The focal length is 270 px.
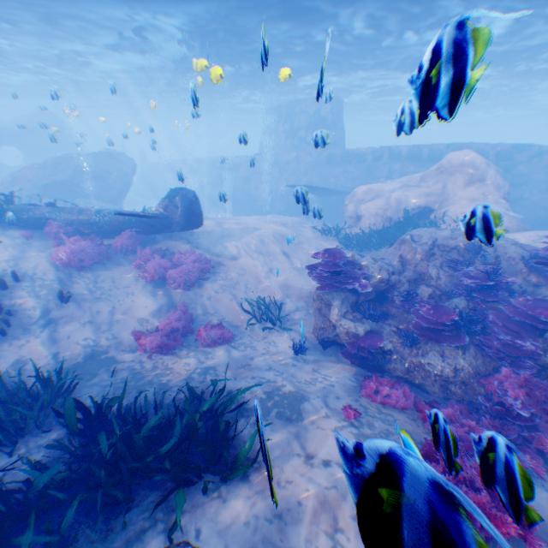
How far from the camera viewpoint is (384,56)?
66.2 feet

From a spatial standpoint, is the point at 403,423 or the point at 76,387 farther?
the point at 76,387

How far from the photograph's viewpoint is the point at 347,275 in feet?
28.3

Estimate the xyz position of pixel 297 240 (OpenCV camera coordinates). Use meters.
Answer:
(1.17, -1.68, 13.61)

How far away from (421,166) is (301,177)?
9.64 metres

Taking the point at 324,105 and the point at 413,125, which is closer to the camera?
the point at 413,125

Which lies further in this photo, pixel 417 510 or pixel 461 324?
pixel 461 324

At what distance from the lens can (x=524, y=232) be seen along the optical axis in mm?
9711

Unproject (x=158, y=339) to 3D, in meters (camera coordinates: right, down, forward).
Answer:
(-3.38, 1.92, 8.04)

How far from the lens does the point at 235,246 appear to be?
41.0 feet

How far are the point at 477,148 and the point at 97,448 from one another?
2404cm

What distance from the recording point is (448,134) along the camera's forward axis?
6912 centimetres

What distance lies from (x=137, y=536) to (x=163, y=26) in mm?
22618

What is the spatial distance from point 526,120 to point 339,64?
46318 millimetres

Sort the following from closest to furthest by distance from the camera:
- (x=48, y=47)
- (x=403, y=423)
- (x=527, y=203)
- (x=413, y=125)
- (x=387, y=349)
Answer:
(x=413, y=125) → (x=403, y=423) → (x=387, y=349) → (x=527, y=203) → (x=48, y=47)

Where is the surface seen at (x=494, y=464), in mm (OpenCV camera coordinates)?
(1455, 1258, 1809)

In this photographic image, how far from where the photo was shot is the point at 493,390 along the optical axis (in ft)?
17.9

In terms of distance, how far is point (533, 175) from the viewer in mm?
16484

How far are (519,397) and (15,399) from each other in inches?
394

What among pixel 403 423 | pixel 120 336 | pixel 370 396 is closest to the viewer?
pixel 403 423

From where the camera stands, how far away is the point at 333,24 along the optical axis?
51.6 feet

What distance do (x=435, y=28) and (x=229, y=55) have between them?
1371 centimetres

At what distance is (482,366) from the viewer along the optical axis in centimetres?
649
